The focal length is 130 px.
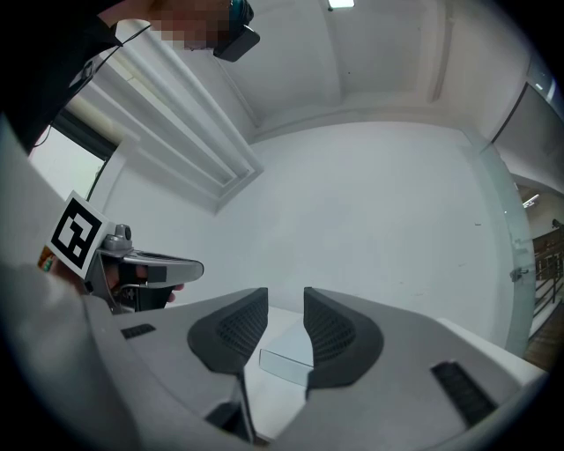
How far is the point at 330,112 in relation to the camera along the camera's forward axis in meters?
1.323

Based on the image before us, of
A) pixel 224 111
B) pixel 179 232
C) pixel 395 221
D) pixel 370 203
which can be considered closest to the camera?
pixel 395 221

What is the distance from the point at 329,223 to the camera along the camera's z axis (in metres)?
0.837

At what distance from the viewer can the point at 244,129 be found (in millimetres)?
1608

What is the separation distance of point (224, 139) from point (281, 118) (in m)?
1.188

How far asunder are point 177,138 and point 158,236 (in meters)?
0.848

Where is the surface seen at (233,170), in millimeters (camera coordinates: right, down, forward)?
(-507, -553, 1266)

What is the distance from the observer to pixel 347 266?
28.24 inches

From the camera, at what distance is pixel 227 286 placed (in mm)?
1015

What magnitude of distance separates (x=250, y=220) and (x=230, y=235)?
0.246 metres

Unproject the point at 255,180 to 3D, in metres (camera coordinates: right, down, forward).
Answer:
(-0.266, -0.428, 1.238)

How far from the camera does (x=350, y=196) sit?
826mm

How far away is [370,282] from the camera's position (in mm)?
639

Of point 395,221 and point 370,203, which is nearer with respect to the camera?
point 395,221

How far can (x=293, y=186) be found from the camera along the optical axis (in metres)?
1.035

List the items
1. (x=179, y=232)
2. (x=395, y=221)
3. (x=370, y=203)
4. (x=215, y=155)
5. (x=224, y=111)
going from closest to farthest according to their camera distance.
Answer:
(x=395, y=221)
(x=370, y=203)
(x=179, y=232)
(x=215, y=155)
(x=224, y=111)

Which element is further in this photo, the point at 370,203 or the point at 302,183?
the point at 302,183

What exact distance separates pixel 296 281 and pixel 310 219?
41.8 cm

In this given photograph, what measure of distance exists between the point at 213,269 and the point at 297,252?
2.692ft

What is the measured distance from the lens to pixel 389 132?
0.815 metres

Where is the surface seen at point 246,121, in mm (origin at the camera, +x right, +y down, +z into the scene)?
(-526, -1487, 1622)

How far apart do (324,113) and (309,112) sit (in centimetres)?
21.6
